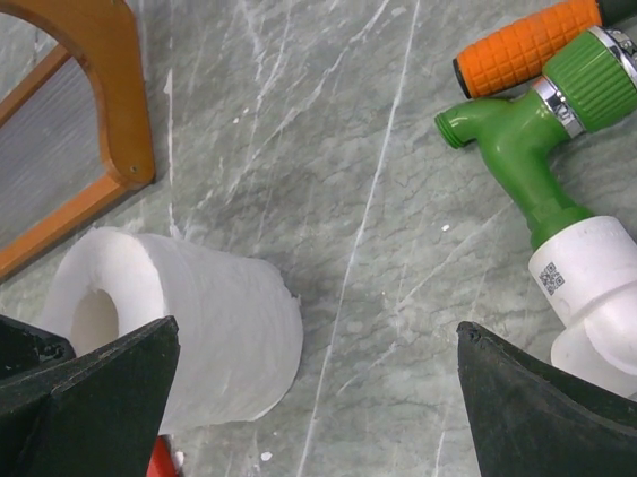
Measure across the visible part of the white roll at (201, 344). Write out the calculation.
Actual span ≈ 14.0 cm
Edge pixels: (44, 305), (297, 368)
Span in pixels = √((297 − 44)² + (368 − 305)²) = 261 px
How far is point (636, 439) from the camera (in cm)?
6.1
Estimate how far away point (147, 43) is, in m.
0.423
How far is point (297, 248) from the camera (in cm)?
30.6
